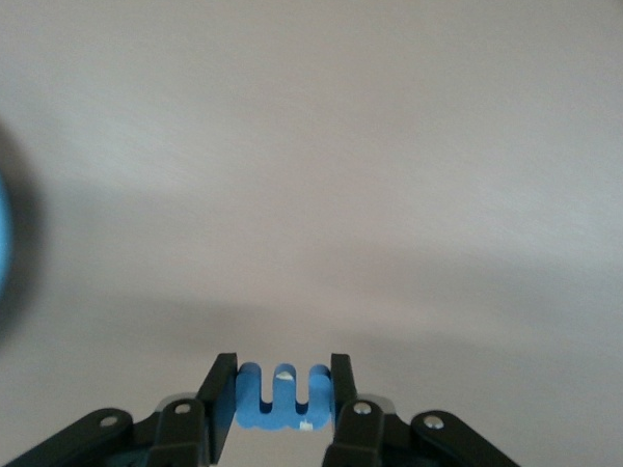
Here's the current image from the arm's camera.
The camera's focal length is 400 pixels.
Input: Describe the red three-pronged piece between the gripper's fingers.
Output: The three-pronged piece between the fingers is blue, not red, and its prongs have rounded tips.
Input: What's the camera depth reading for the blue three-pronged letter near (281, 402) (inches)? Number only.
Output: 5.7
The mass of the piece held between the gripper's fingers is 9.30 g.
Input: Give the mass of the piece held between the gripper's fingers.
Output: The held piece has a mass of 9.30 g.
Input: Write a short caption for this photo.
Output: A black robotic gripper holds a small blue three-pronged piece above a plain pale surface.
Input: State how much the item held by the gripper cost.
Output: Can't tell from the photo.
